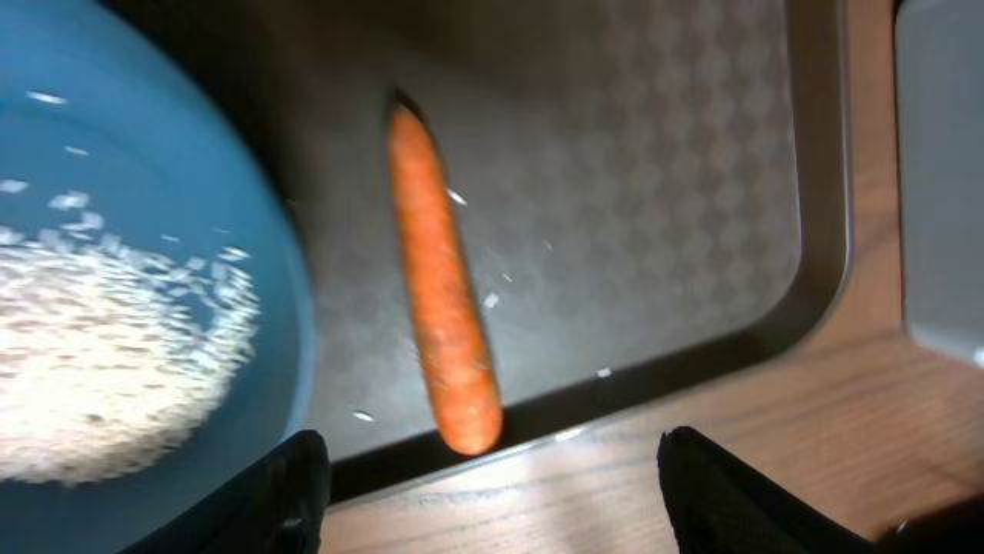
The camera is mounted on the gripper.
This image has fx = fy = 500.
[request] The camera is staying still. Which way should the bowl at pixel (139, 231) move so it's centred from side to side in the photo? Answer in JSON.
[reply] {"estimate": "right"}
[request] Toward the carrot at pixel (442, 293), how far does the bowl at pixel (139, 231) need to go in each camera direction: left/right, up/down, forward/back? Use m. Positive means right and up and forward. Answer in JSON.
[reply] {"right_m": 0.109, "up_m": -0.022, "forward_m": 0.003}
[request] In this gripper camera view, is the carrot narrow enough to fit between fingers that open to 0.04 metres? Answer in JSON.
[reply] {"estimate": true}
